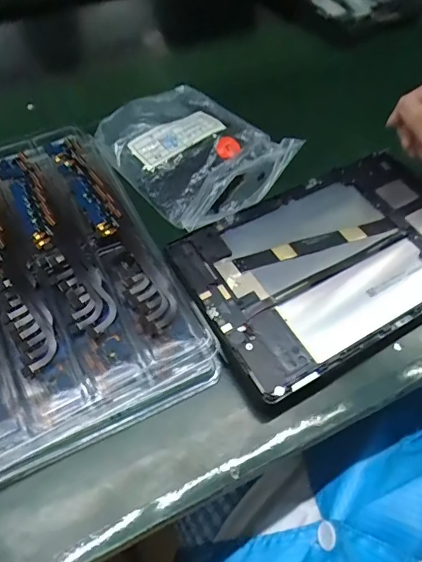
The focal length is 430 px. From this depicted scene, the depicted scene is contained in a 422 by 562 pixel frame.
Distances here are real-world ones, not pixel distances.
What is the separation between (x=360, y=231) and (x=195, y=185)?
15.2 centimetres

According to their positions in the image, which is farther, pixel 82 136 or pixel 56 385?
pixel 82 136

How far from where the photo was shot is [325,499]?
36.7cm

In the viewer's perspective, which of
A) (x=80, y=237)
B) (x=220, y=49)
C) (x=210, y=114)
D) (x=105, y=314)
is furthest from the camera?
(x=220, y=49)

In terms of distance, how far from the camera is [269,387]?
0.280 metres

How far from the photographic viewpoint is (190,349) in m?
0.302

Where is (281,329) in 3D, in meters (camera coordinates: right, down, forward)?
(0.049, 0.034, 0.302)

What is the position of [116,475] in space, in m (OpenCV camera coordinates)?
(-0.061, 0.126, 0.278)

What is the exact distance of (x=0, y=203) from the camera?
1.155 feet

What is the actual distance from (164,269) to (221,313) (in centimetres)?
5.8

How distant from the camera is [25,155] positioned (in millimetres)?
382

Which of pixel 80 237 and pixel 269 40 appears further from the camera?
pixel 269 40

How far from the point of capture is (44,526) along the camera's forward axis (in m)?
0.265

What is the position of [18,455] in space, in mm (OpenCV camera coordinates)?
(-121, 110, 269)

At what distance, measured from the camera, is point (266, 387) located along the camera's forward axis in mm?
280

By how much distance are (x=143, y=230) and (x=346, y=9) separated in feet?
1.294

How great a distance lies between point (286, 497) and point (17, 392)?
0.256 metres

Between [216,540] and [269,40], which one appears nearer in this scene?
[216,540]

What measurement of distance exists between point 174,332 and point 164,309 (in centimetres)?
1.9

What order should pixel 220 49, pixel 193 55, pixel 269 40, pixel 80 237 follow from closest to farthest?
pixel 80 237 → pixel 269 40 → pixel 220 49 → pixel 193 55

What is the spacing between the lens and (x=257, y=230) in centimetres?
39.9

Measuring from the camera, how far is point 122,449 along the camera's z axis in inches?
11.15

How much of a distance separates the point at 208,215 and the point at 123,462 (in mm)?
209
